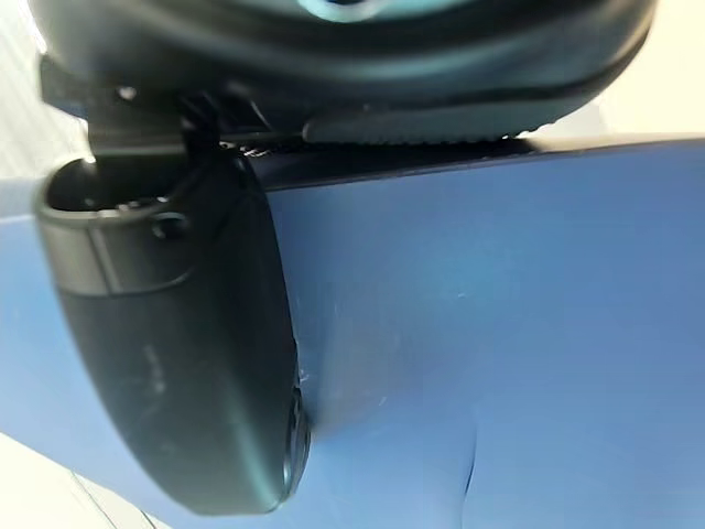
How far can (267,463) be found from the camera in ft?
0.26

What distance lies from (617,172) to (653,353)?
0.05 meters

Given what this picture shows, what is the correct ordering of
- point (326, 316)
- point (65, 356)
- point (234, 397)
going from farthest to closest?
point (65, 356), point (326, 316), point (234, 397)

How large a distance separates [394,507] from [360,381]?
0.06 meters

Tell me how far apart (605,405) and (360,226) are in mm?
92

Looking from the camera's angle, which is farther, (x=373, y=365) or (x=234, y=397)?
(x=373, y=365)

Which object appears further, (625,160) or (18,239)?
(18,239)

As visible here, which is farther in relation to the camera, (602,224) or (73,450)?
(73,450)

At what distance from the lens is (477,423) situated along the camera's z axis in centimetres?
10.3

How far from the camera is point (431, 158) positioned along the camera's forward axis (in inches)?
2.88

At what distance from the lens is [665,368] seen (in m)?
0.09

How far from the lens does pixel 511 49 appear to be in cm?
5.0

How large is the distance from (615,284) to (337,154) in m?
0.08

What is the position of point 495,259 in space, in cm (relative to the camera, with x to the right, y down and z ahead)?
(3.4, -0.2, 8.2)

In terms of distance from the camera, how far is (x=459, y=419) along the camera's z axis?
4.06 inches

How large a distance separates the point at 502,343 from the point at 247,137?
8.2cm

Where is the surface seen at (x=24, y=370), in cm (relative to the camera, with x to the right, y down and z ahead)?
(-13.4, 4.2, 13.3)

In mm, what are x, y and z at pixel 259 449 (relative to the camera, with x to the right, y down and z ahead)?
(-22, 41, 76)

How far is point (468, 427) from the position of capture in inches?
4.09

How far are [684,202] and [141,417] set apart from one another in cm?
12.9

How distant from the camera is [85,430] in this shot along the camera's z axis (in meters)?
0.13

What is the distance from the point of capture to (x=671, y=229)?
8.0cm

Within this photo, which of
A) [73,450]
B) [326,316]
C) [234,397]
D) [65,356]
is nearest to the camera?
[234,397]
